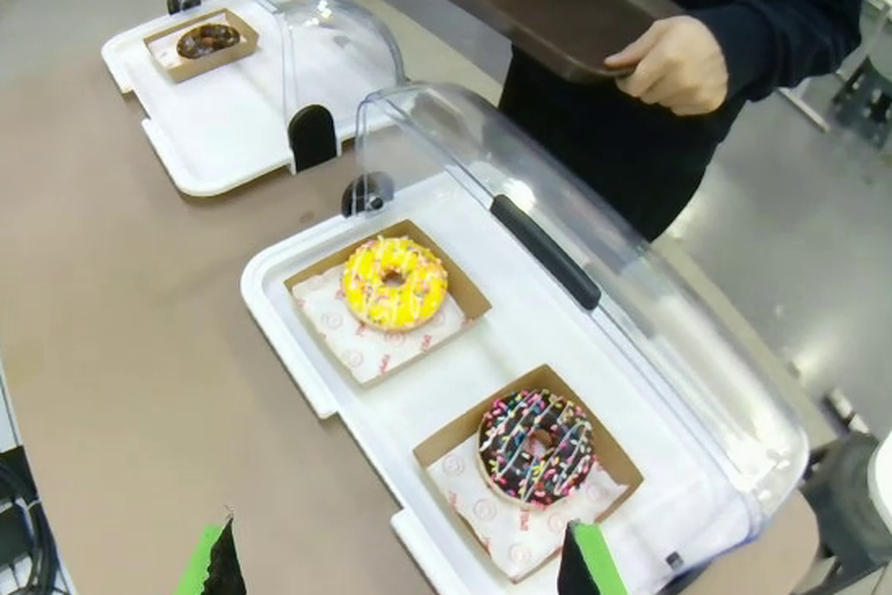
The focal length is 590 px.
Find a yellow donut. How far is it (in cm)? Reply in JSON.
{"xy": [396, 283], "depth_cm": 52.5}
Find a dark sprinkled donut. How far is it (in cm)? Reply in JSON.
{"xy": [208, 38], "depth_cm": 73.2}
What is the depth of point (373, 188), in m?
0.540
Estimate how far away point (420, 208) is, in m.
0.594
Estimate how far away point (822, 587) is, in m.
1.083
